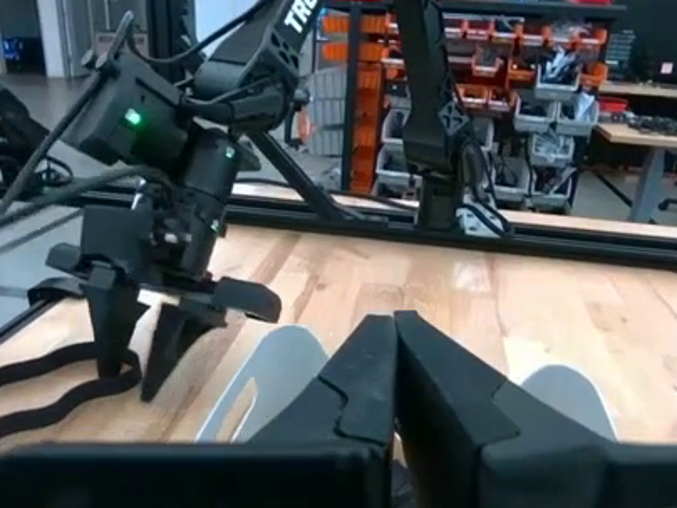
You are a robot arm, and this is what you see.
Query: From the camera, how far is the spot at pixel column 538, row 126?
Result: ~1992 millimetres
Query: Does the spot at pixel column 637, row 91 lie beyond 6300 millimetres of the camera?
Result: nope
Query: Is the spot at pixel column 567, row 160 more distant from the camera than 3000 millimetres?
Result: nope
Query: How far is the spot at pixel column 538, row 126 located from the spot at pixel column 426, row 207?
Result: ~1501 millimetres
